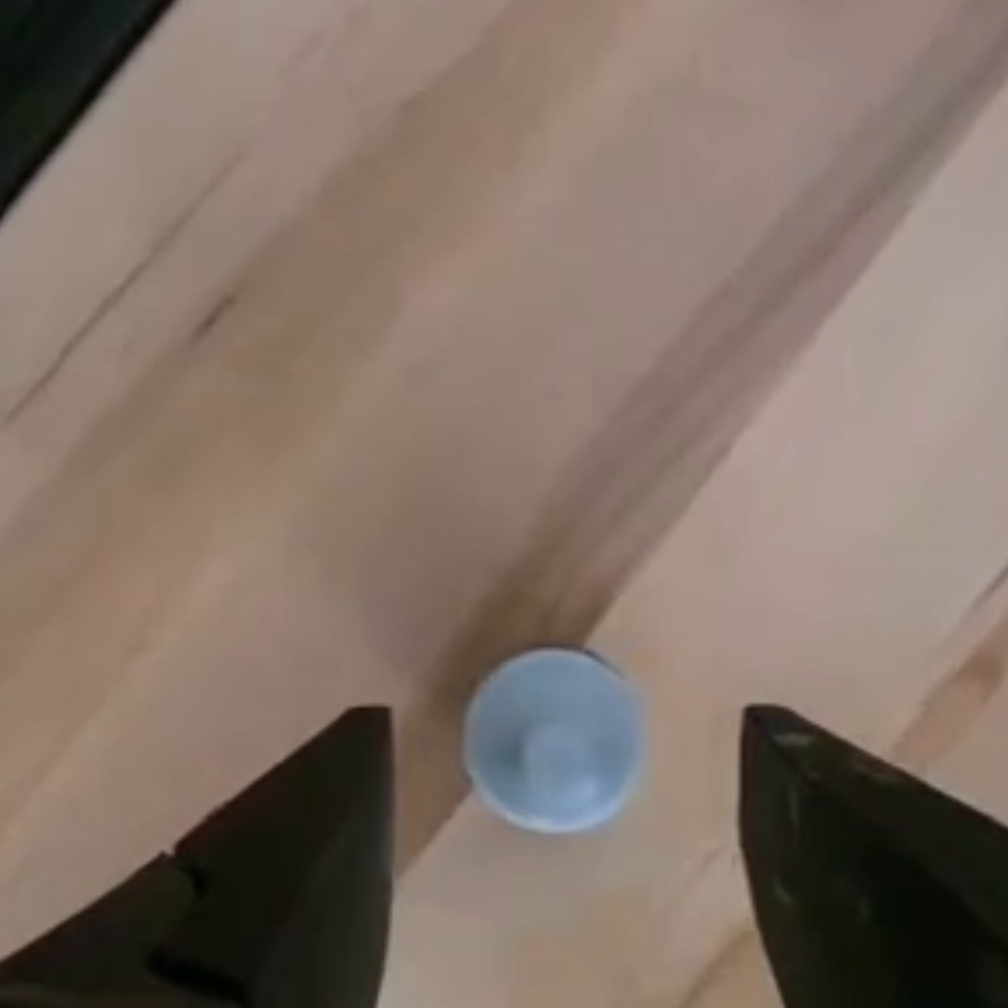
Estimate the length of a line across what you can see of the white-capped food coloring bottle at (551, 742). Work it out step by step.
Real span ~ 1.8 cm
Edge pixels: (463, 742), (645, 742)
Span in pixels = 645 - 463 = 182 px
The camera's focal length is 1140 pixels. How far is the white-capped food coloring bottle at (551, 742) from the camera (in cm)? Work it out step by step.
Distance = focal length * real span / span in pixels = 1140 * 1.8 / 182 = 11.3 cm
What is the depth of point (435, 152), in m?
0.157
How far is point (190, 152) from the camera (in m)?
0.158
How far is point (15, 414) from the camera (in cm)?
15.8
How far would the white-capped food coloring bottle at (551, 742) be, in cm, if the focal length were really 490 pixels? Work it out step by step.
Distance = focal length * real span / span in pixels = 490 * 1.8 / 182 = 4.8 cm
